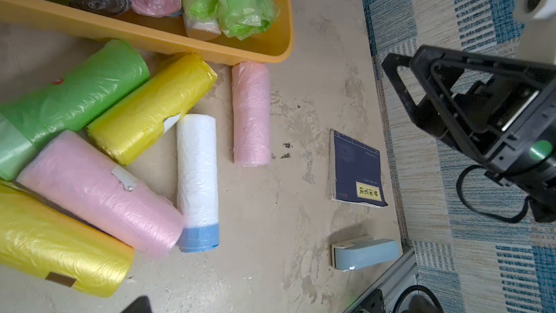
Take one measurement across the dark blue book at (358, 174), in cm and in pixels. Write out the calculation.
Real size ≈ 12.8 cm
Edge pixels: (357, 203), (360, 142)
Size in pixels = √((360 - 357)² + (203 - 142)²) = 61 px
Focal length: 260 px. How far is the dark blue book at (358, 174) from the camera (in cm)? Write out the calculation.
Distance = focal length · real size / size in pixels = 260 · 12.8 / 61 = 54.6 cm
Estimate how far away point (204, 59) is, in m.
0.321
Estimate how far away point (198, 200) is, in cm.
28.7
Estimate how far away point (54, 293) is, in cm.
23.0
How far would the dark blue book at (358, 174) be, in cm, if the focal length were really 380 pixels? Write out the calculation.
Distance = focal length · real size / size in pixels = 380 · 12.8 / 61 = 79.7 cm
